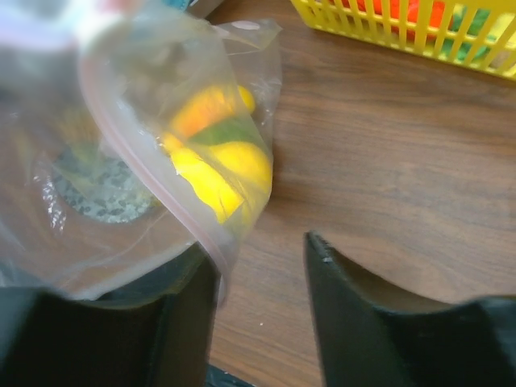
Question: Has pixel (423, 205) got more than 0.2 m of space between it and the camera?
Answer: yep

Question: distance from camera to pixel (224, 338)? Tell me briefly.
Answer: About 0.379 m from the camera.

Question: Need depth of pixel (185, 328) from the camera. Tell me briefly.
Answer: It's 0.086 m away.

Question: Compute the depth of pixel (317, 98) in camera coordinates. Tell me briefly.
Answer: That's 0.361 m.

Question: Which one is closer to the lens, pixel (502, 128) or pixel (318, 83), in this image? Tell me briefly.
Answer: Pixel (502, 128), I think.

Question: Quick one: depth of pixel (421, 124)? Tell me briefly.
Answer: The depth is 0.323 m.

